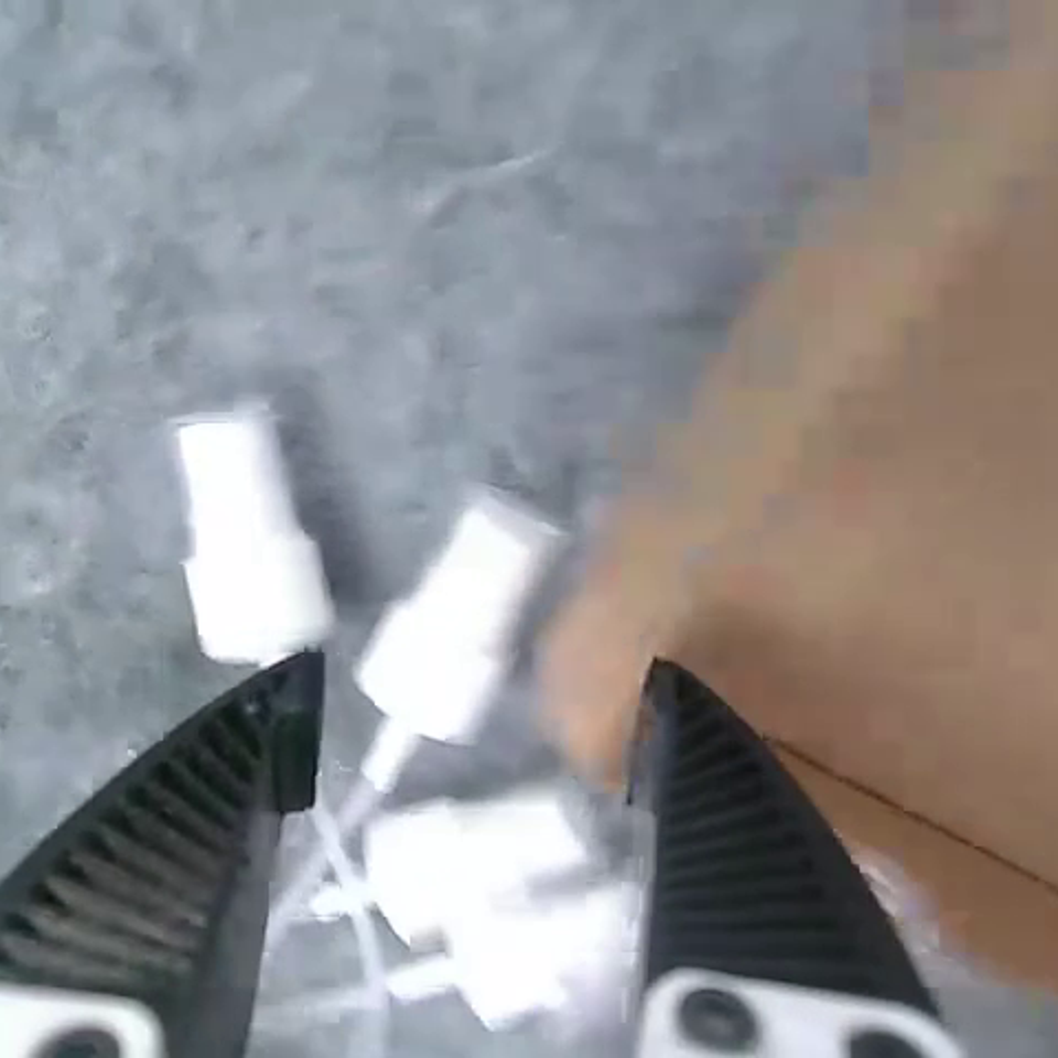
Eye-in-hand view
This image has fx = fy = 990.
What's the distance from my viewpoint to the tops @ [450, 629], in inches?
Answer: around 7.3 inches
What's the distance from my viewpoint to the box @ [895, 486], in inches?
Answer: around 7.3 inches
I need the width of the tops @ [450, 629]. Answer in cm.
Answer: around 2.1 centimetres
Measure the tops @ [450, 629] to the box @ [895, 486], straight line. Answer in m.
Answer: around 0.087 metres
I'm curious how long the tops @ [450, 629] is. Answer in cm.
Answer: around 4.8 centimetres
